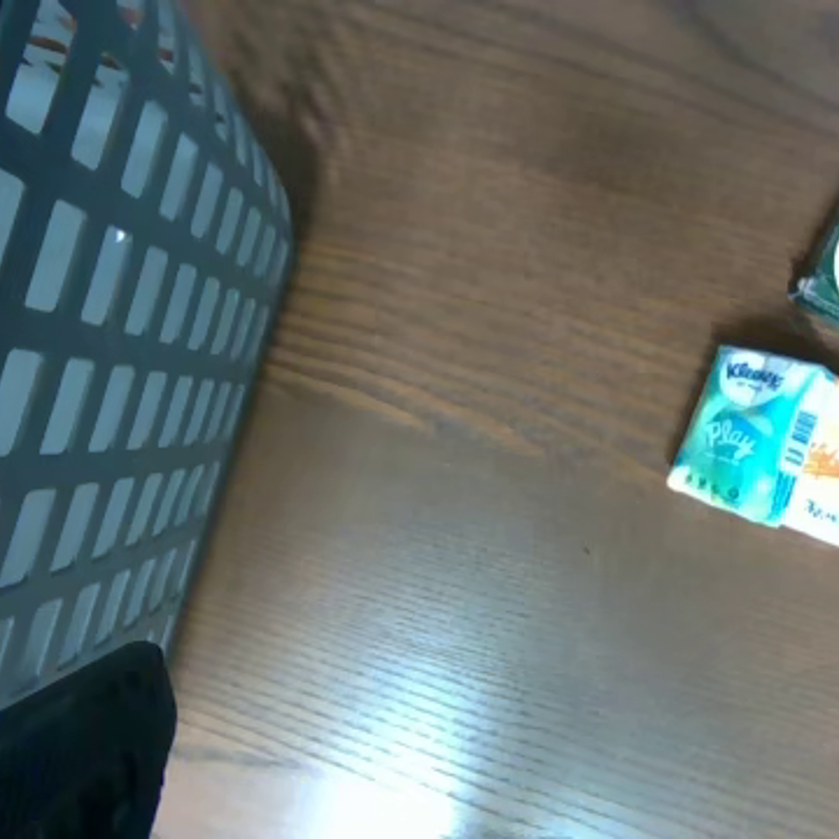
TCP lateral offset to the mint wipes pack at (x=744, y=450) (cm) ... 9.6 to the right
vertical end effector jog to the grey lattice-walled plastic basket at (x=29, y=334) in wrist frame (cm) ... 1.2 up
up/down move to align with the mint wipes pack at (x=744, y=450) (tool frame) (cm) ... 9.0 down
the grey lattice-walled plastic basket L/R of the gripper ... left
